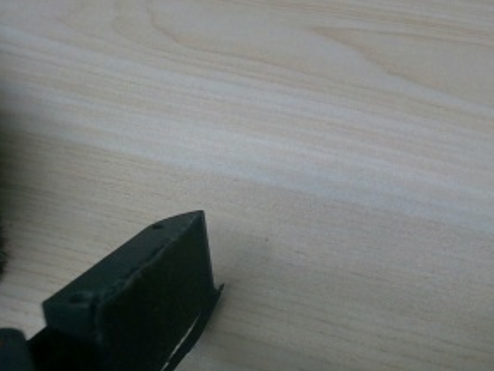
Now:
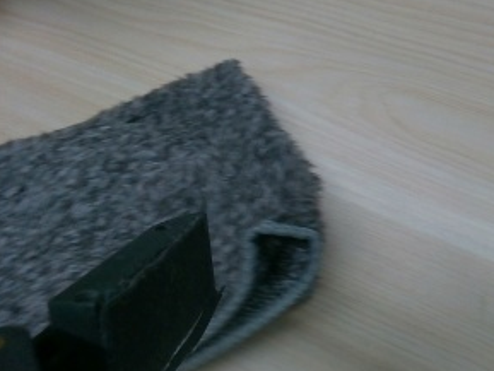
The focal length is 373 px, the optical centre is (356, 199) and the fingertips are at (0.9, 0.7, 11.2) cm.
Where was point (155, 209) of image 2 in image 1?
out of view
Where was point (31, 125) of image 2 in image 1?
out of view
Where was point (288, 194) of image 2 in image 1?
out of view
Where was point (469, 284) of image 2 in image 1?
[250, 225]
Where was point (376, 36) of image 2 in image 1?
out of view
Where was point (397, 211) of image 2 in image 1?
[152, 144]
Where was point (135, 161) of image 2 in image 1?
out of view
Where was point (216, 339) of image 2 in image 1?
out of view
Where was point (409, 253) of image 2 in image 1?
[164, 198]
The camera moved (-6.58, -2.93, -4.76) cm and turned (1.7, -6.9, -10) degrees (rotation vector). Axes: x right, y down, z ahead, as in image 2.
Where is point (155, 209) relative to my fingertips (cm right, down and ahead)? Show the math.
In image 1: out of view, so can't triangulate
Estimated depth ≈ 17.3 cm
Right of the camera = (x - centre x) × depth / focal length = (155 - 356) × 17.3 / 373 = -9.3 cm
Down from the camera = (y - centre y) × depth / focal length = (209 - 199) × 17.3 / 373 = 0.5 cm
From the fingertips = (right, down, depth) - fingertips = (-9.3, 0.5, 17.3) - (0.9, 0.7, 11.2) = (-10.2, -0.2, 6.1) cm
Between the fingers? no
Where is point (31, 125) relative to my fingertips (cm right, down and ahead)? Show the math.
In image 1: out of view, so can't triangulate
Estimated depth ≈ 20.5 cm
Right of the camera ≈ -18.1 cm
Down from the camera ≈ -4.1 cm
From the fingertips = (right, down, depth) - fingertips = (-18.1, -4.1, 20.5) - (0.9, 0.7, 11.2) = (-19.0, -4.8, 9.3) cm
Between the fingers? no
